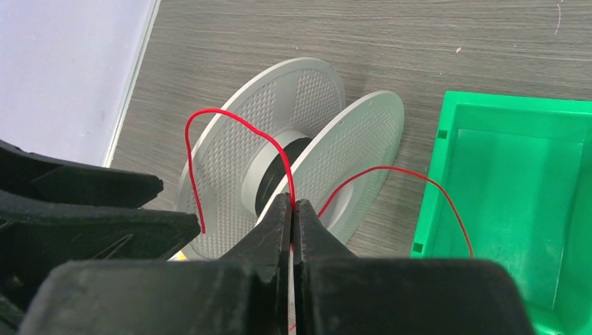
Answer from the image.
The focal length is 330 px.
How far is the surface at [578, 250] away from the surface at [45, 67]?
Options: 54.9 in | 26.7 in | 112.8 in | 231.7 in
26.7 in
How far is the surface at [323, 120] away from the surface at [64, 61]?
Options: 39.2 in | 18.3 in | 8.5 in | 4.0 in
18.3 in
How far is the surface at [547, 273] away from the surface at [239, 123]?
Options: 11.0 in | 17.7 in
11.0 in
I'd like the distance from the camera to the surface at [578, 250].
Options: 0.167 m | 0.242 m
0.242 m
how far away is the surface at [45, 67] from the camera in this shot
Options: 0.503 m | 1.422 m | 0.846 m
0.503 m
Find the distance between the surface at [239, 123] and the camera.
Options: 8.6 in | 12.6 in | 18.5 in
8.6 in
